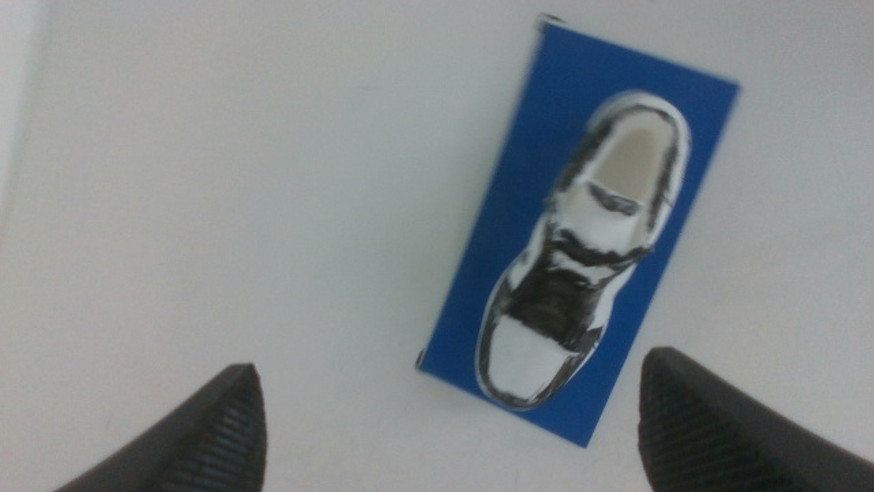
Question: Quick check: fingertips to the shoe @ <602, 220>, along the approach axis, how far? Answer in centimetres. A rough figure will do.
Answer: The shoe @ <602, 220>: 15 centimetres.

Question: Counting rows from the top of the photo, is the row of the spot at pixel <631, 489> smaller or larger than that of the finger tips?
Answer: The row number is larger for the spot at pixel <631, 489>.

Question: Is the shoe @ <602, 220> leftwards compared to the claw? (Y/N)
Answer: N

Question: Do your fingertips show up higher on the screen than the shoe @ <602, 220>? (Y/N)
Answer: N.

